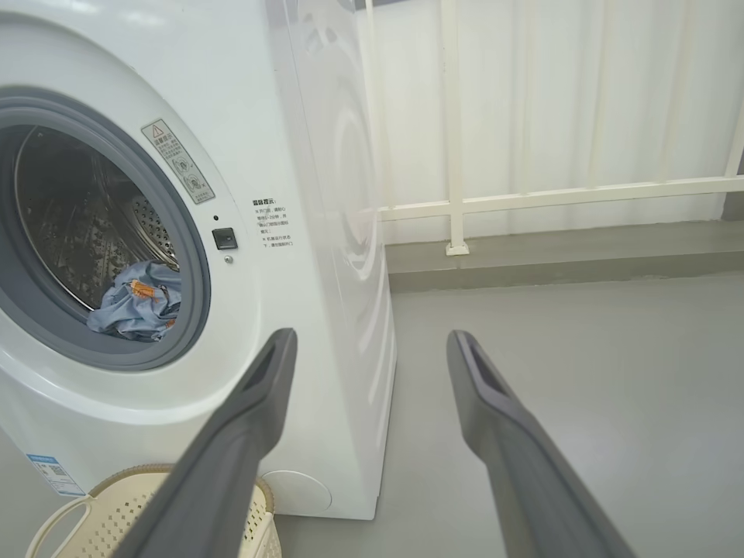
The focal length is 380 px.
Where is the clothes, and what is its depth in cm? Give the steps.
Location: (136, 309)
Endpoints: (123, 336), (159, 263)
Span in pixels = sqrt((159 - 123)**2 + (336 - 263)**2) = 81 px
True span ~ 11.4 cm
Distance from the camera = focal length * true span / span in pixels = 380 * 11.4 / 81 = 53.5 cm
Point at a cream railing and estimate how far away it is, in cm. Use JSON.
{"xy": [563, 193], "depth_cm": 115.9}
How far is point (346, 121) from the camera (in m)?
0.514
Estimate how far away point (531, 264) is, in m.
1.143
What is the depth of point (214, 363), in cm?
48.0
